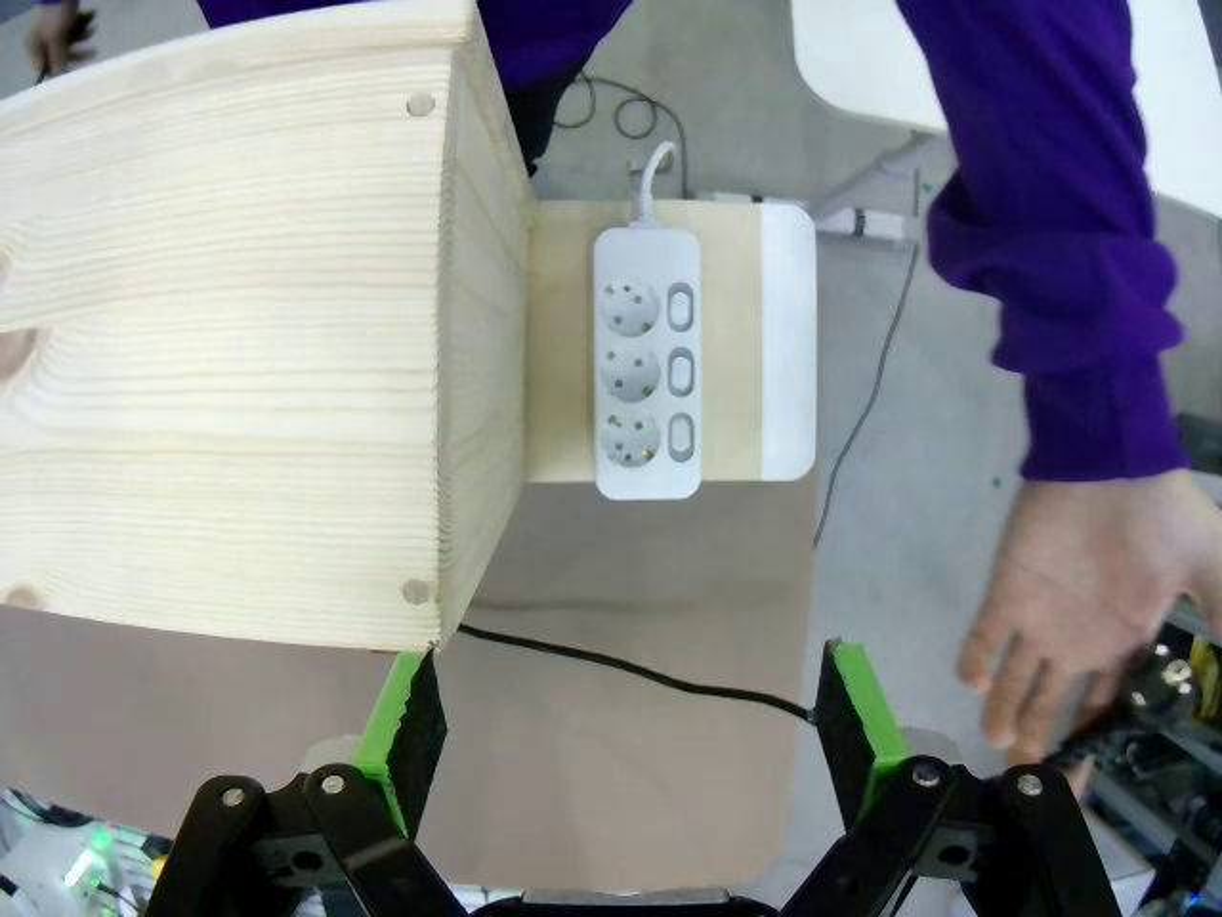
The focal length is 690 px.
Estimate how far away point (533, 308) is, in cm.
46.6
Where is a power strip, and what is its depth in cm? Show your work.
Location: (646, 262)
Edge pixels: (648, 216), (648, 499)
Size in the image = 499 - 216 = 283 px
Actual size ≈ 18.3 cm
Depth = focal length × actual size / size in the image = 690 × 18.3 / 283 = 44.6 cm
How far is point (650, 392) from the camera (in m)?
0.439
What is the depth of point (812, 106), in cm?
137.0
